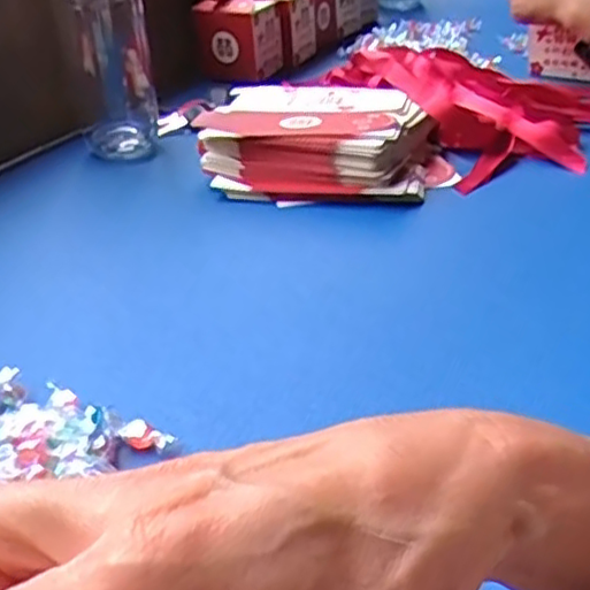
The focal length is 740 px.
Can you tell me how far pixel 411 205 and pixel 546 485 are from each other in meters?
0.463

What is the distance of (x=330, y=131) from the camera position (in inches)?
24.99

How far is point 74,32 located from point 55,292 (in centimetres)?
30.7

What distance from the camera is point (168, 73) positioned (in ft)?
3.780

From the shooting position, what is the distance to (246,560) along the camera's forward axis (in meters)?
0.141

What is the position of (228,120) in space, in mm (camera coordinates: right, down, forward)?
(-61, -162, 689)

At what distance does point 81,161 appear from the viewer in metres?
0.731

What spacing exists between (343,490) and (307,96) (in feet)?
2.043

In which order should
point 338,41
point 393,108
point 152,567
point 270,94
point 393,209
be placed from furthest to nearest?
point 338,41 → point 270,94 → point 393,108 → point 393,209 → point 152,567

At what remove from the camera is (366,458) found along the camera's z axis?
16.0 centimetres

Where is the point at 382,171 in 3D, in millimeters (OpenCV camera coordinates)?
(71, -100, 598)

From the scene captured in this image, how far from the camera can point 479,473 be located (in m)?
0.161

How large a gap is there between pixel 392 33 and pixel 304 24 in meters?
0.193

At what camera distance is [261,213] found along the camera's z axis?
60.8cm

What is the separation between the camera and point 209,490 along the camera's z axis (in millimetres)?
155

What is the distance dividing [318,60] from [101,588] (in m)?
1.029

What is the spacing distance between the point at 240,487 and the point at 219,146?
0.527m

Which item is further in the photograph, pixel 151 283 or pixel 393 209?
pixel 393 209

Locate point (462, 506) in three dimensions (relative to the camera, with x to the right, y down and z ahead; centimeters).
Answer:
(3.6, 4.5, 15.4)

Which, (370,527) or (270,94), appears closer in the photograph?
(370,527)

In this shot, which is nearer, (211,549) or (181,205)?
(211,549)

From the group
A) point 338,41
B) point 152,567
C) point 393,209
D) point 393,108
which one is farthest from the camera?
point 338,41

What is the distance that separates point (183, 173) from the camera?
0.682 meters
